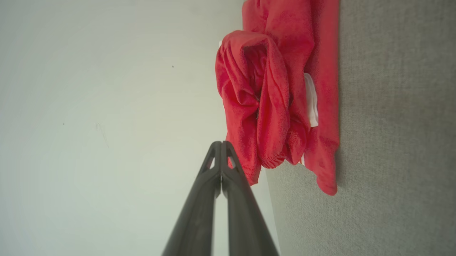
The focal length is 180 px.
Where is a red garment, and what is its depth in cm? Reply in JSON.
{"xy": [284, 46], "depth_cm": 19.0}
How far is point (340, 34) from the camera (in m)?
0.166
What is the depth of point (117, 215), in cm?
65.3
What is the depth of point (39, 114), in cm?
53.5
